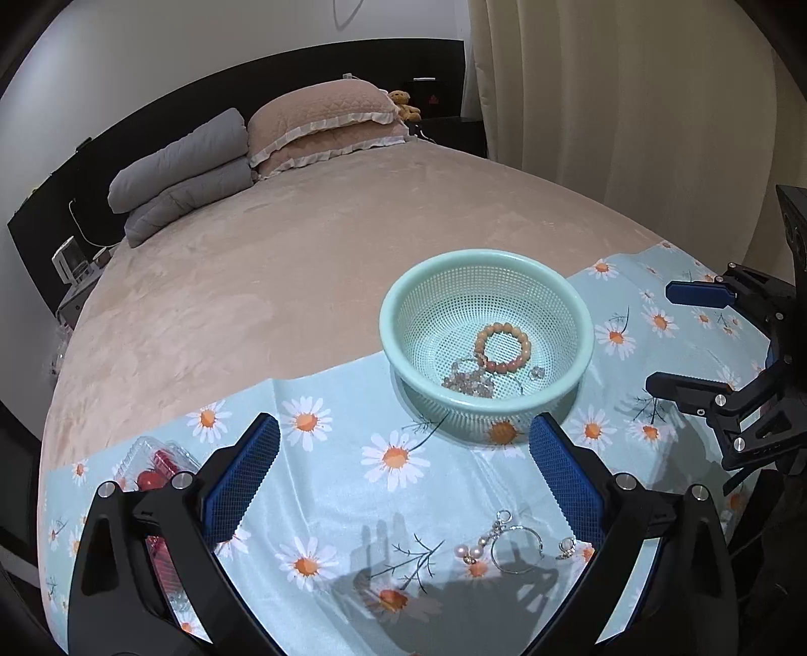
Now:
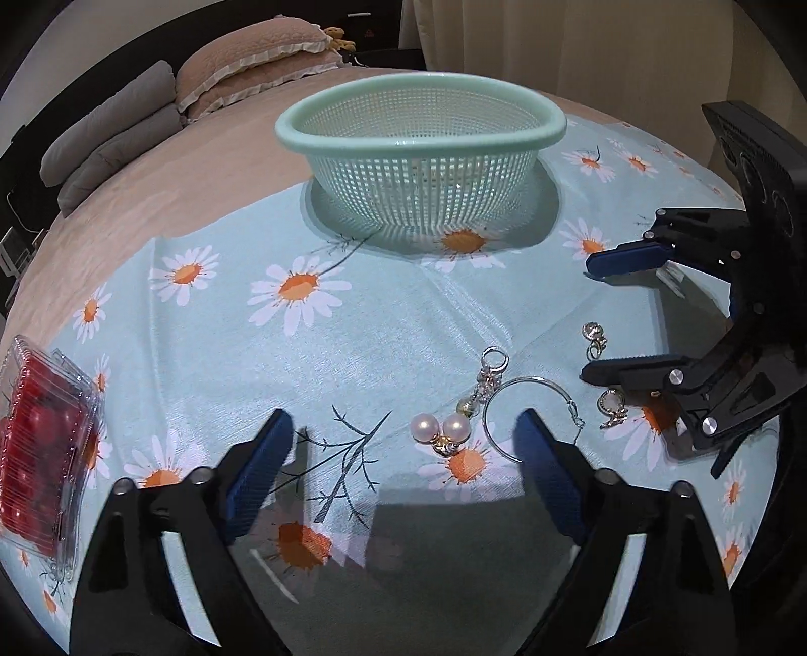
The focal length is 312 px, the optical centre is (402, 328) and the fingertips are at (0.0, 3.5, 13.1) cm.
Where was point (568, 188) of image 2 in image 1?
[590, 373]
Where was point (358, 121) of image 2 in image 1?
[437, 295]
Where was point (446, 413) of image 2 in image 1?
[473, 543]
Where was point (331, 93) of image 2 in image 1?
[415, 273]
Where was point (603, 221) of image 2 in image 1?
[610, 402]
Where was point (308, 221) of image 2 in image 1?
[398, 395]
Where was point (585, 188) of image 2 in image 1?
[604, 371]
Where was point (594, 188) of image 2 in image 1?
[611, 370]
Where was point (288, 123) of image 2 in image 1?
[388, 327]
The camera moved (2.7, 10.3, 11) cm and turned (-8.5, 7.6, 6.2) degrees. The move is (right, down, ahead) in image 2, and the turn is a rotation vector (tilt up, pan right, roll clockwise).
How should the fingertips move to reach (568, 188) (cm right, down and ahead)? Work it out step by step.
Same point in image 1: (590, 373)
Lens distortion: too large to triangulate
Estimated depth: about 22.3 cm
Right of the camera: about 14.4 cm
Down from the camera: about -12.2 cm
Offset = (right, down, depth) - fingertips = (14.4, -12.2, 22.3) - (0.0, 3.5, 13.1) = (14.4, -15.7, 9.2) cm
Between the fingers? no
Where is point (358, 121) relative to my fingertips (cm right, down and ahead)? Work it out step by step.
Same point in image 1: (437, 295)
Lens distortion: too large to triangulate
Estimated depth: about 24.8 cm
Right of the camera: about -4.3 cm
Down from the camera: about -19.8 cm
Offset = (right, down, depth) - fingertips = (-4.3, -19.8, 24.8) - (0.0, 3.5, 13.1) = (-4.3, -23.3, 11.7) cm
Between the fingers? no
